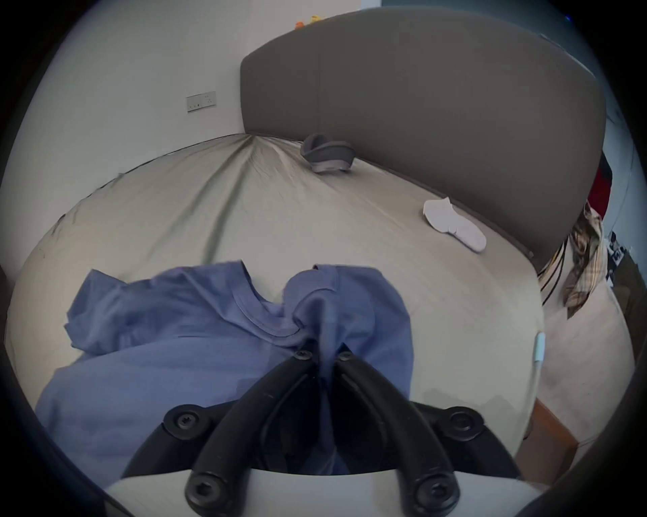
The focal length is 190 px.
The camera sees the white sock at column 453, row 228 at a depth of 27.1 cm.
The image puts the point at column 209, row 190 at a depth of 33.0 cm.
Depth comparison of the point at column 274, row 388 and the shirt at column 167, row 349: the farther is the shirt at column 167, row 349.
